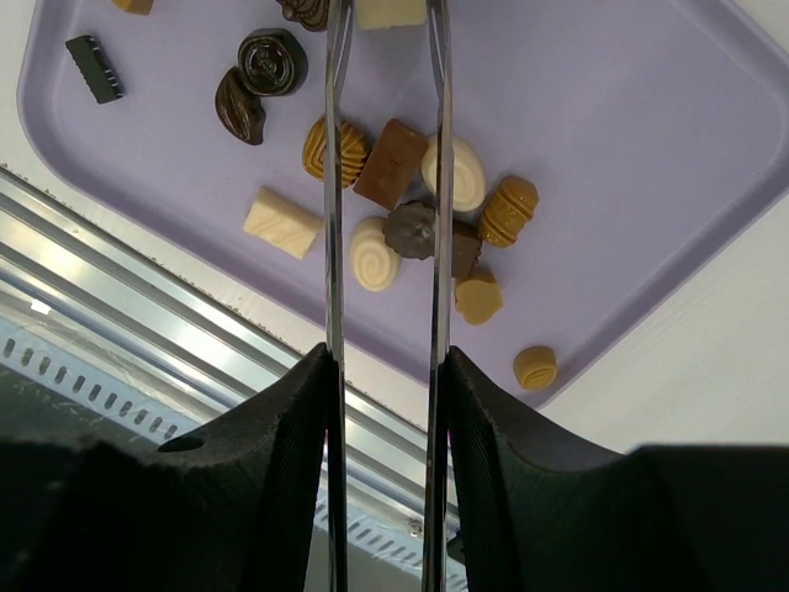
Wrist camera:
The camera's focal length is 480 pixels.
Q1. What's the depth of the chocolate at pixel (239,110) in this frame, in centimetres?
A1. 20.9

Q2. In the real world, how wide is the chocolate at pixel (239,110), in centimetres?
A2. 1.8

